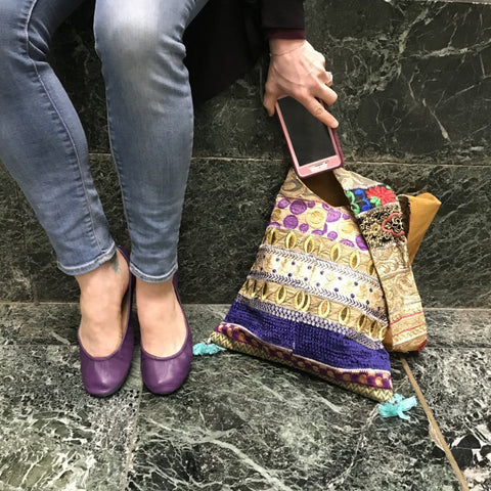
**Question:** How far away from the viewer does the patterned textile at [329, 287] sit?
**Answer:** Roughly 110.7 cm.

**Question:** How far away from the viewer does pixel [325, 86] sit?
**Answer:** Roughly 109.8 cm.

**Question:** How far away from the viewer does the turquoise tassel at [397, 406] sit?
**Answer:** Roughly 108.6 cm.

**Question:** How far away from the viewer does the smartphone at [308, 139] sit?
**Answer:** Roughly 114.7 cm.

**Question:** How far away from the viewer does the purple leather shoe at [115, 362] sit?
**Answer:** Roughly 110.1 cm.

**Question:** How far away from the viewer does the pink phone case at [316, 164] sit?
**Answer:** Roughly 114.6 cm.

